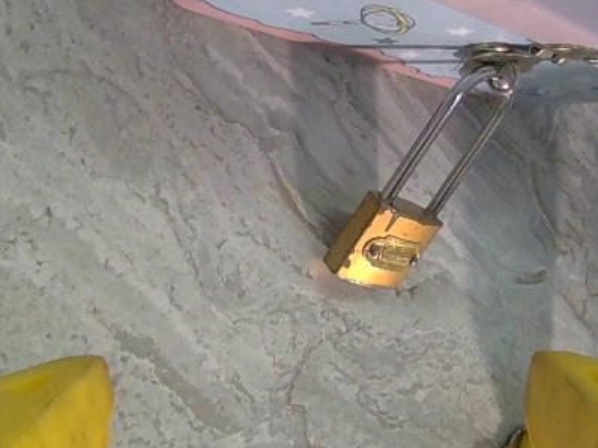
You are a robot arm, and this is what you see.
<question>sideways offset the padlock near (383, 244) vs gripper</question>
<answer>Right by 1.9 centimetres.</answer>
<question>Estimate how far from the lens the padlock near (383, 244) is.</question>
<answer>~16.8 centimetres.</answer>
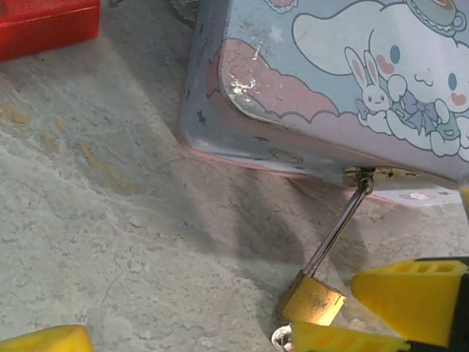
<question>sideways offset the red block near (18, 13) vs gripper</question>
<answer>Left by 9.6 centimetres.</answer>
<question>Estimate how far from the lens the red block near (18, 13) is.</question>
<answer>~13.8 centimetres.</answer>
